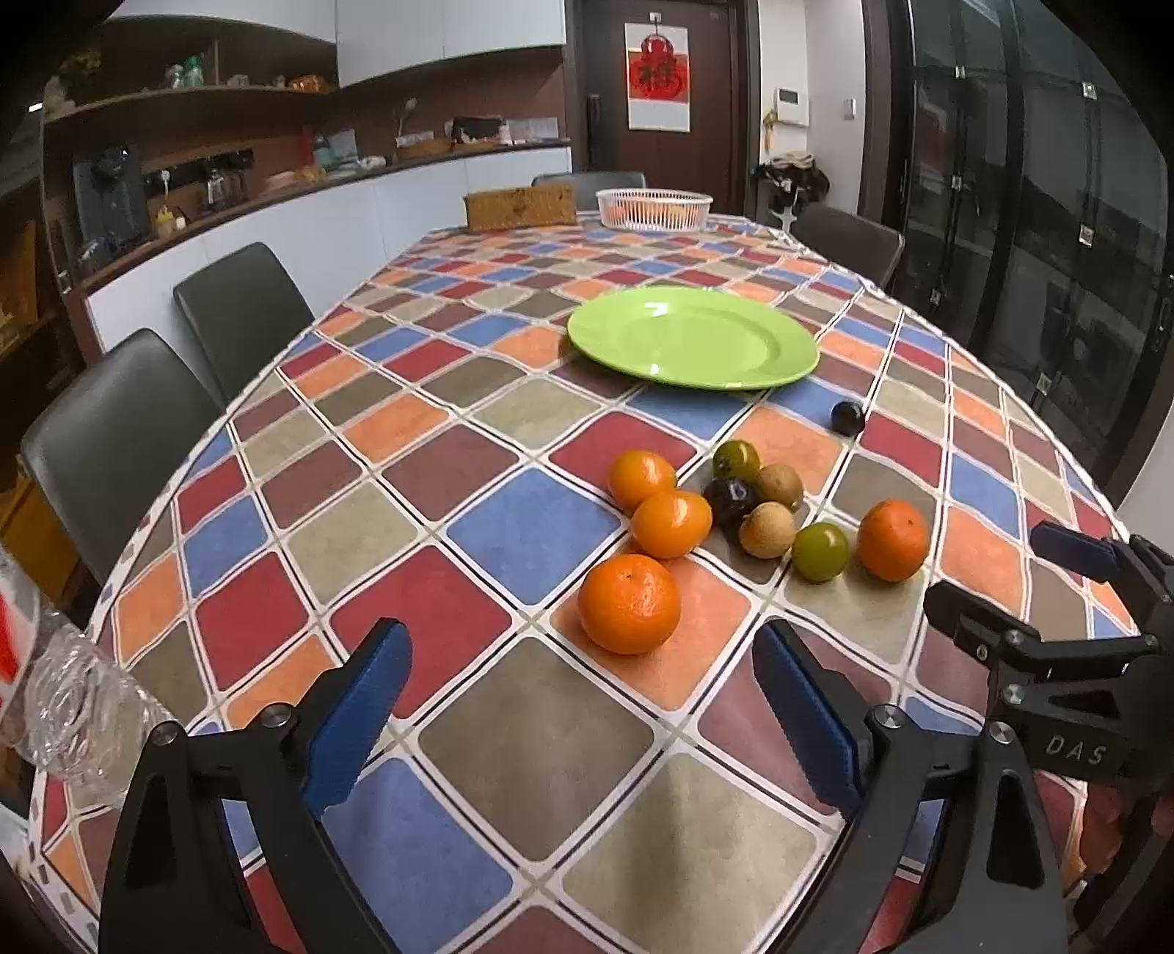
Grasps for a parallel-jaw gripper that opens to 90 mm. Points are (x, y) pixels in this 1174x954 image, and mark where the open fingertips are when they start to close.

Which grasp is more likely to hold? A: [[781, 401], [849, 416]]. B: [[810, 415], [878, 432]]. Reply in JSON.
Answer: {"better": "B", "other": "slips"}

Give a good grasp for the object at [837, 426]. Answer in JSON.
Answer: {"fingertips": [[816, 420], [874, 434]]}

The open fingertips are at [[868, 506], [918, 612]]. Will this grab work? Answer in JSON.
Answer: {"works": true}

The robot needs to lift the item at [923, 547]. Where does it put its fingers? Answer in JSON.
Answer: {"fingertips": [[839, 522], [930, 589]]}

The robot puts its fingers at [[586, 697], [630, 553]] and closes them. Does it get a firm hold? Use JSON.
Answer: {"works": true}

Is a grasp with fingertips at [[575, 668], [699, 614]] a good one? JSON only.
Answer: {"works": true}

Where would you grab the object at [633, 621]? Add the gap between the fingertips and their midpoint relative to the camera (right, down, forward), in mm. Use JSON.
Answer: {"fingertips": [[553, 617], [702, 627]], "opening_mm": 61, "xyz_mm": [19, 50, 178]}

